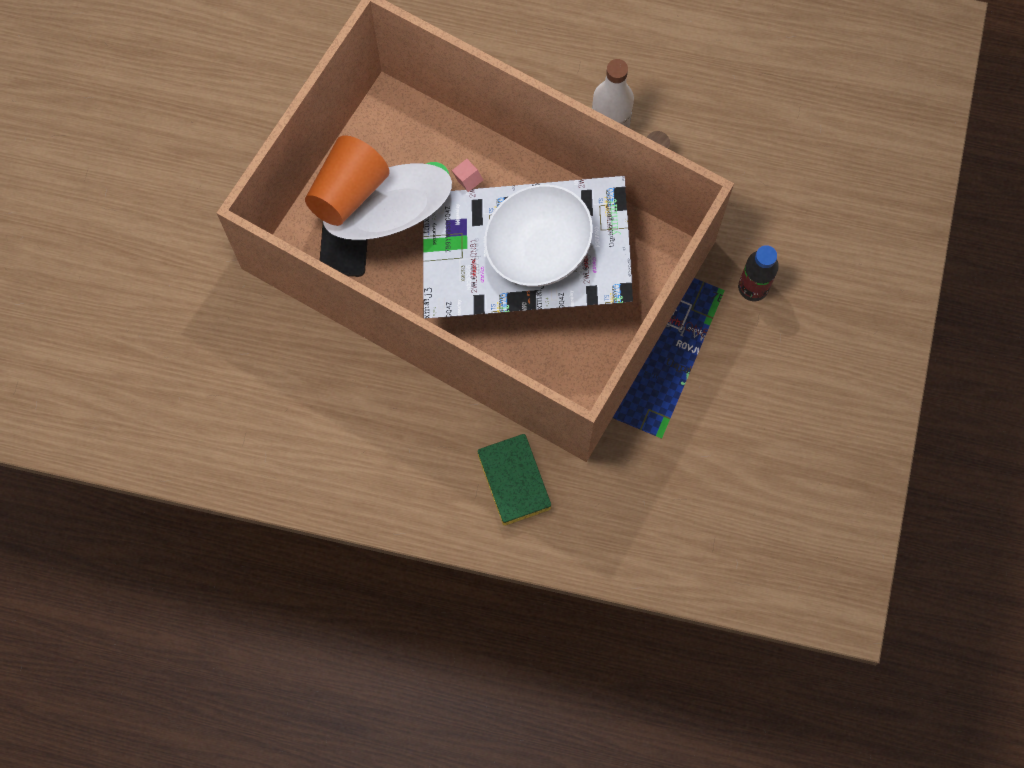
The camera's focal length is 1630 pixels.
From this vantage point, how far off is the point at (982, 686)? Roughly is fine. 3.0 m.
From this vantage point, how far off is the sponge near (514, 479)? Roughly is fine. 2.4 m.
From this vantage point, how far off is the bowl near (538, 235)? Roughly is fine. 2.3 m.
